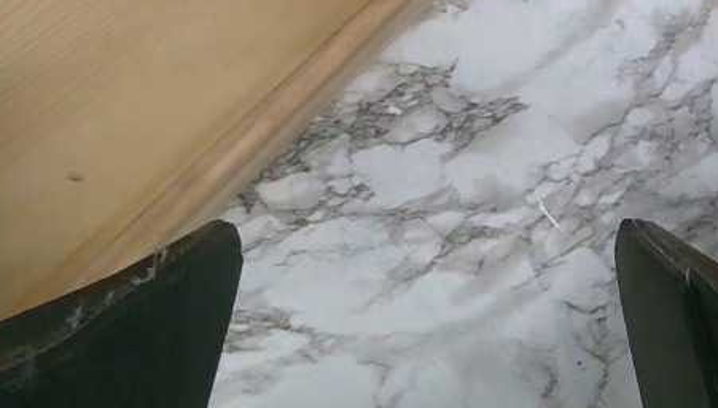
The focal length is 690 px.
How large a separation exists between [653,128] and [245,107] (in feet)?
0.909

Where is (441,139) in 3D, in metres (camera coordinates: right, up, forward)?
(0.054, 0.042, 0.445)

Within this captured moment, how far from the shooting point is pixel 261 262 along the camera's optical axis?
0.418 meters

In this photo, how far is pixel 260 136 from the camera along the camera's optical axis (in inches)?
15.09

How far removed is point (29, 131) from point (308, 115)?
15.6cm

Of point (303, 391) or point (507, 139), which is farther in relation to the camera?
point (507, 139)

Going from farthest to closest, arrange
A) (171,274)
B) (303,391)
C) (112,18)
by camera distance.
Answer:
(112,18) > (303,391) > (171,274)

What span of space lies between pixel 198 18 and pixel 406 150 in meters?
0.155

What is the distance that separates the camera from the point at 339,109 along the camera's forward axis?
1.459ft

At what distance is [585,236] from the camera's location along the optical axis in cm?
43.8

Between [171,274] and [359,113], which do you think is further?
[359,113]

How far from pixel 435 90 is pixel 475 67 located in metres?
0.033

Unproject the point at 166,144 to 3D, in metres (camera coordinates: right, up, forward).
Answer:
(-0.111, 0.036, 0.424)

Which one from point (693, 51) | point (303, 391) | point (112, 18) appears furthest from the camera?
point (693, 51)

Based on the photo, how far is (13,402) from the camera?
0.262 feet

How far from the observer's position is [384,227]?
429 mm

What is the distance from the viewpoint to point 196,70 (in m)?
0.437

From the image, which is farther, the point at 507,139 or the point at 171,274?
the point at 507,139

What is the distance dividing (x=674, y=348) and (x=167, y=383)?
8.1cm

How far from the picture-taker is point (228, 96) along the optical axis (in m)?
0.434

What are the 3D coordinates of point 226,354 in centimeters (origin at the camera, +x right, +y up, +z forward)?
(-7.1, -8.3, 40.5)

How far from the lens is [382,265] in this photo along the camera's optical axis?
423mm

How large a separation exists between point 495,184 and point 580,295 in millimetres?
89
